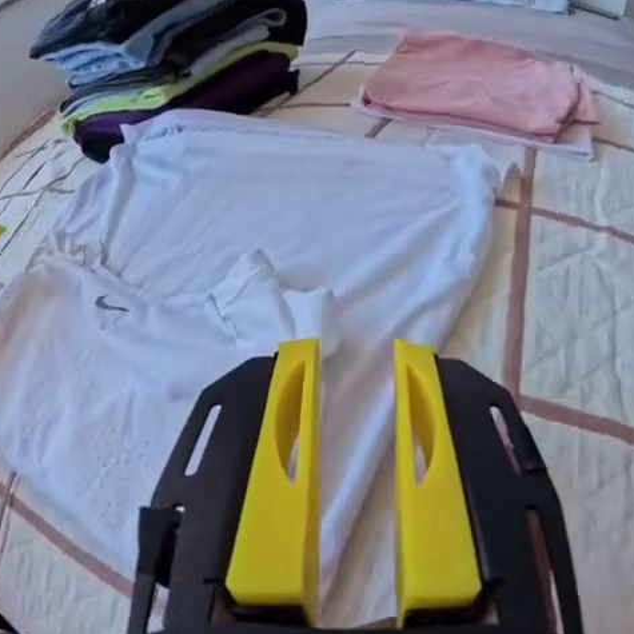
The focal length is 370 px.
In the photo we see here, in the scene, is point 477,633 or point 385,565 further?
point 385,565

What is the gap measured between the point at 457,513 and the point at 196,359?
216 mm

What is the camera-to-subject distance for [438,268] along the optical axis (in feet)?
0.829

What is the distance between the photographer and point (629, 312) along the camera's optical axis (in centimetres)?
20.3

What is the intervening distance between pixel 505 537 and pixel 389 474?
0.129m

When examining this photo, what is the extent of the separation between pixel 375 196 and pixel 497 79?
25.6cm

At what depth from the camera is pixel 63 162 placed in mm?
579

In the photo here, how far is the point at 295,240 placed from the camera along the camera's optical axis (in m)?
0.298

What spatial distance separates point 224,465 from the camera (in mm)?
76

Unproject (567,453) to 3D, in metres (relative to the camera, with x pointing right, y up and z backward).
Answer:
(0.136, -0.069, -0.163)

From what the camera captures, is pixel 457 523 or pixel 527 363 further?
pixel 527 363

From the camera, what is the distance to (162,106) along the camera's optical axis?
42.4cm

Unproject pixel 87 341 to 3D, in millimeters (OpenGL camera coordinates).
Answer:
(-193, -12, -286)

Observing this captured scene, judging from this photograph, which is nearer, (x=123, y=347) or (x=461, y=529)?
(x=461, y=529)

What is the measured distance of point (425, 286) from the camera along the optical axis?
0.245 m

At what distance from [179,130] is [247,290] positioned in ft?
0.948

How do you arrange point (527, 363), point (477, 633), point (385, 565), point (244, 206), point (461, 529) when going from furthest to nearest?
point (244, 206) → point (527, 363) → point (385, 565) → point (461, 529) → point (477, 633)

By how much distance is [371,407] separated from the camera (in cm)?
20.3

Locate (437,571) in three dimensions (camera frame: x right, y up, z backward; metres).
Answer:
(0.020, -0.044, -0.052)

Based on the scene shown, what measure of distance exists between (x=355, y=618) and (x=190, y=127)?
0.496 m

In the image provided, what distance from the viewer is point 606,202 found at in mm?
268

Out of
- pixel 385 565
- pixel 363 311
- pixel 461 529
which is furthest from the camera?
pixel 363 311

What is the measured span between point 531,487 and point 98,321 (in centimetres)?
33.2
